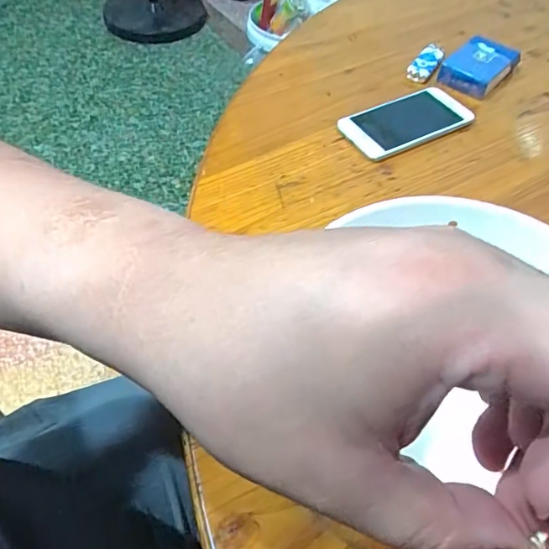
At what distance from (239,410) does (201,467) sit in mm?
197

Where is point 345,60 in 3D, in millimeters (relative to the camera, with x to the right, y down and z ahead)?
(80, -243, 574)

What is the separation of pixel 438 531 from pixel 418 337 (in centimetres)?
6.2

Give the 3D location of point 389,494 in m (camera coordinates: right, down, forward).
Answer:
(0.030, 0.057, 0.131)

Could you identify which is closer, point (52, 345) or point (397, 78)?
point (397, 78)

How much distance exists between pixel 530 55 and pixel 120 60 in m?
1.699

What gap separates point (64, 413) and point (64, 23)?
211.5cm

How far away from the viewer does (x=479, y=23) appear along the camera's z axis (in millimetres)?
641

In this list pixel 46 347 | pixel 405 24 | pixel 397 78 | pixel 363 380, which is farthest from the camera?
pixel 46 347

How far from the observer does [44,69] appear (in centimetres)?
192.7

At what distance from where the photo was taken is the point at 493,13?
654 mm

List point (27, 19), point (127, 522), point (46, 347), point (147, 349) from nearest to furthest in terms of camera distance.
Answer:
point (147, 349) → point (127, 522) → point (46, 347) → point (27, 19)

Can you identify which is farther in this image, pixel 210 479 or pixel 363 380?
pixel 210 479

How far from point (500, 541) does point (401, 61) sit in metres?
0.543

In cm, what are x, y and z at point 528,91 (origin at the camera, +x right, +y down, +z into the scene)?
(27.6, -19.8, 55.1)

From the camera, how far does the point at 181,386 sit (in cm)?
13.5

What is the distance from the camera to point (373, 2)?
0.663 metres

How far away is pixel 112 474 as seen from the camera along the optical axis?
1.483ft

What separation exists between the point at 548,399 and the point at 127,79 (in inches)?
81.16

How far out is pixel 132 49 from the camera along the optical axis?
76.18 inches

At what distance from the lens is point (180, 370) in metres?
0.134

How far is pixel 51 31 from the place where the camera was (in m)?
2.116

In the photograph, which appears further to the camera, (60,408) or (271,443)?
(60,408)
